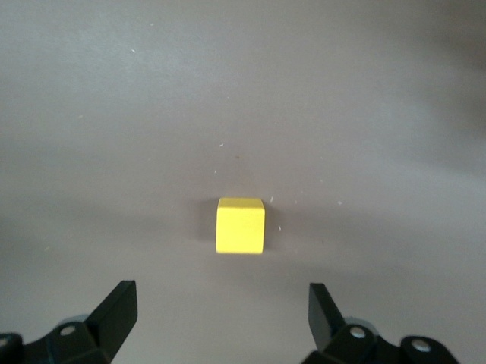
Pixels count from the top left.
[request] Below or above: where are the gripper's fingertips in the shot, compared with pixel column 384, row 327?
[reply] The gripper's fingertips appear above pixel column 384, row 327 in the shot.
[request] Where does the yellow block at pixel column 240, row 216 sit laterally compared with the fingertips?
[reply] Looks like 0.3 inches to the right.
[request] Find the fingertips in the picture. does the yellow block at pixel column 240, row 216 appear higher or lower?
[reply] The yellow block at pixel column 240, row 216 is higher in the picture.
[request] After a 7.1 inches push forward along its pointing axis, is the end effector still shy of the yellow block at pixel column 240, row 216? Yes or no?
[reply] No.
